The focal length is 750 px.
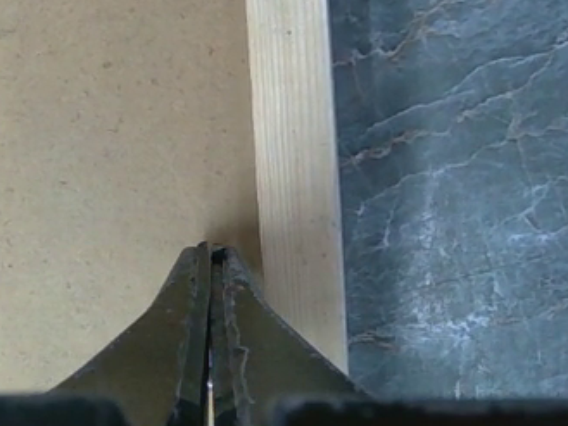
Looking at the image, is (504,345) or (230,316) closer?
(230,316)

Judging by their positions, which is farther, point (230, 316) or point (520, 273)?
point (520, 273)

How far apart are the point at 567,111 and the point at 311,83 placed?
0.05 m

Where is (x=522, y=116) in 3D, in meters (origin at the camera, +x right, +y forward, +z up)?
(0.048, 0.155, 0.020)

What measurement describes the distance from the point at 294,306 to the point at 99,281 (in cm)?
4.4

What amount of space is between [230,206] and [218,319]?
0.06 m

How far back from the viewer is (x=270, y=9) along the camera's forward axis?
145mm

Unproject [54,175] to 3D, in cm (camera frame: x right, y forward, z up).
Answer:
(-5.0, 15.9, 0.8)

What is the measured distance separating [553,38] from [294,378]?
10.2 centimetres

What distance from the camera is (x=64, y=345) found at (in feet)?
0.55

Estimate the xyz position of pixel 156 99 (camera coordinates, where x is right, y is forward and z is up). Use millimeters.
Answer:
(-27, 155, 24)

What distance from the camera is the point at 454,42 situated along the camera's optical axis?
0.15m

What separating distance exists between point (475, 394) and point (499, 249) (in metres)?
0.03

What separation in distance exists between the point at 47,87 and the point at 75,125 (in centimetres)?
1.0

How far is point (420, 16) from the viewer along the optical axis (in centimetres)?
15.3

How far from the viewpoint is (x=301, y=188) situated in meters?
0.15

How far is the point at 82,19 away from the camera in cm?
15.2

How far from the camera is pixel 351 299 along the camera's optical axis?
0.16 metres

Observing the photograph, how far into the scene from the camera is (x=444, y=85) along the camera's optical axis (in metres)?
0.16

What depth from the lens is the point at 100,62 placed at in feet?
0.51
